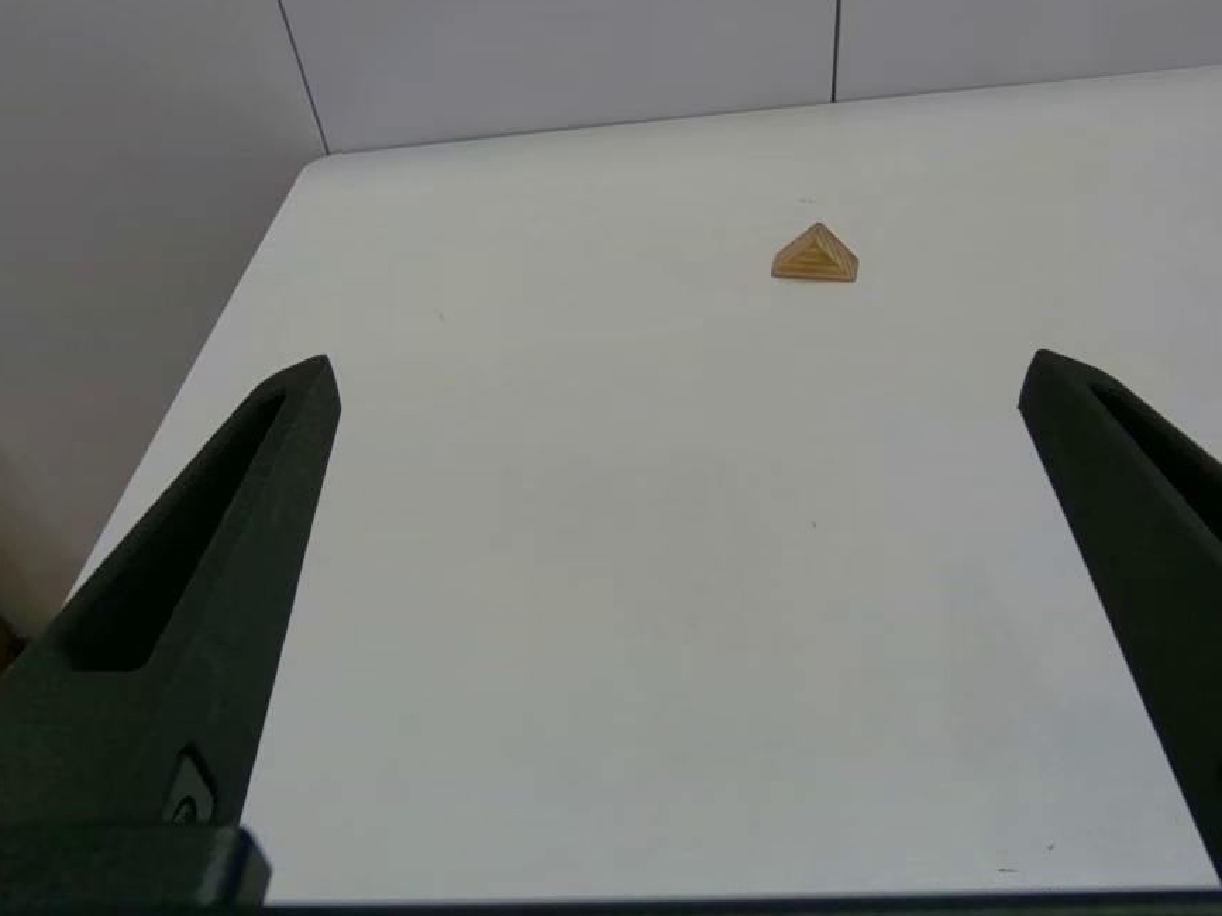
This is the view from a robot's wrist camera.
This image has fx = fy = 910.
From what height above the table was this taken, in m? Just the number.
0.289
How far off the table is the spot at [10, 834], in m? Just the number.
0.235
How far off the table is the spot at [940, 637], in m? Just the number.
0.000
